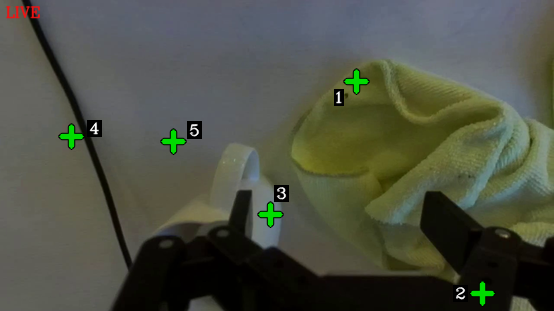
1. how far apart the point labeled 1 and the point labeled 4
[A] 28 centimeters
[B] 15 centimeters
[A]
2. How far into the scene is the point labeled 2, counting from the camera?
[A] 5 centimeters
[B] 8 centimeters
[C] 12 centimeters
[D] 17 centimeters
[B]
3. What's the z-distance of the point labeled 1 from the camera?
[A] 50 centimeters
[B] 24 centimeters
[B]
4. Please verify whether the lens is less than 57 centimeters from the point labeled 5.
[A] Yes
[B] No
[A]
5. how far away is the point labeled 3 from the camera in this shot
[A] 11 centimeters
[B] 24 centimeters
[B]
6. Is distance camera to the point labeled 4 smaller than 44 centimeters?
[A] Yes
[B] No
[A]
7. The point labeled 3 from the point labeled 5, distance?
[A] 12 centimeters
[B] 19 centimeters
[A]
